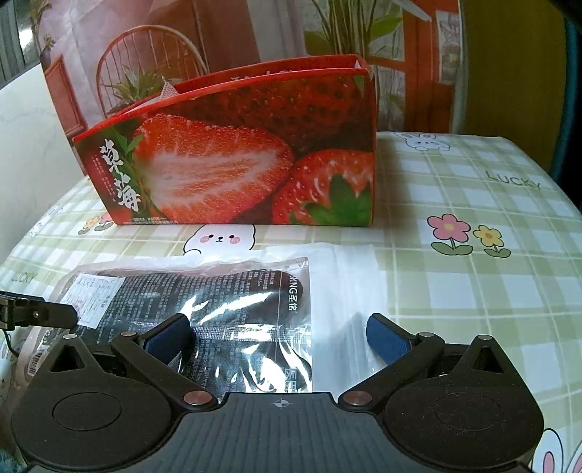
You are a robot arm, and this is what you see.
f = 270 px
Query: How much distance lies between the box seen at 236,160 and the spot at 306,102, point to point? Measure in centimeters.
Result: 7 cm
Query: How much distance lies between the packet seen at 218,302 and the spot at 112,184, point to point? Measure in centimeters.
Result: 20 cm
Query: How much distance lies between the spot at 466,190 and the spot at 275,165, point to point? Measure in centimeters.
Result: 21 cm
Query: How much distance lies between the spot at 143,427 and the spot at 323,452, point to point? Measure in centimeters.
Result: 4 cm
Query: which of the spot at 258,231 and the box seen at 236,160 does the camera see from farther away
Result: the spot at 258,231
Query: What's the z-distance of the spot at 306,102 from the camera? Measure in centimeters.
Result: 16 cm
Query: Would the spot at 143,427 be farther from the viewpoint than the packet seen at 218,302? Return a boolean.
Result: false
